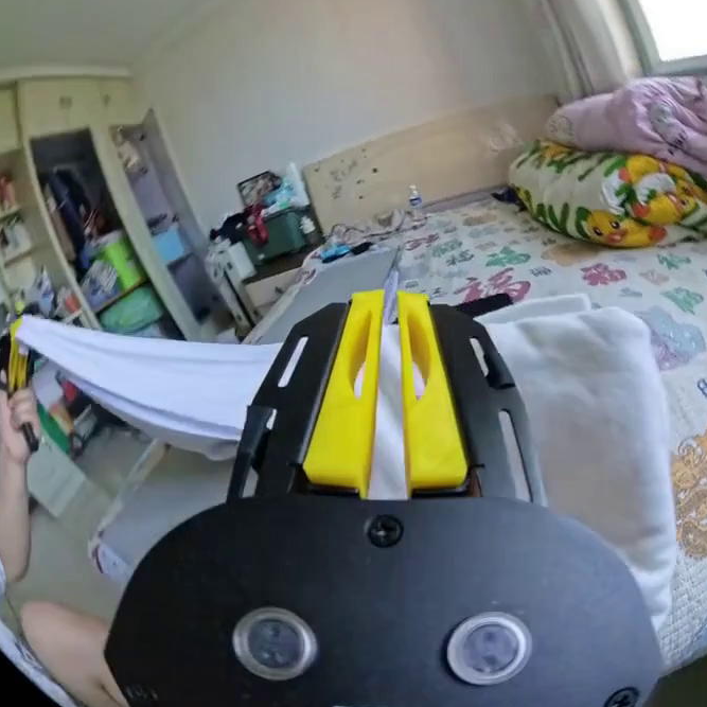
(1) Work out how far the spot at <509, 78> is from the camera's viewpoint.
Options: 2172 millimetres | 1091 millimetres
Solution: 2172 millimetres
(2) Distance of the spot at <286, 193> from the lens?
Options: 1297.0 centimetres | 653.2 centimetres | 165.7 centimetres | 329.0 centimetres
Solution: 329.0 centimetres
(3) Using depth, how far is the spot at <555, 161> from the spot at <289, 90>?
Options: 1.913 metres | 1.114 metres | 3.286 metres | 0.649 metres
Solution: 3.286 metres
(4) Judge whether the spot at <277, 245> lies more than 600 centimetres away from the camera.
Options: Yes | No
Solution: No
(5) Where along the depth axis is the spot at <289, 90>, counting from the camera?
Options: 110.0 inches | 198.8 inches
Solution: 110.0 inches
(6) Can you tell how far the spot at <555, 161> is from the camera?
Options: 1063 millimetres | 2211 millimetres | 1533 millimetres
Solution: 1533 millimetres
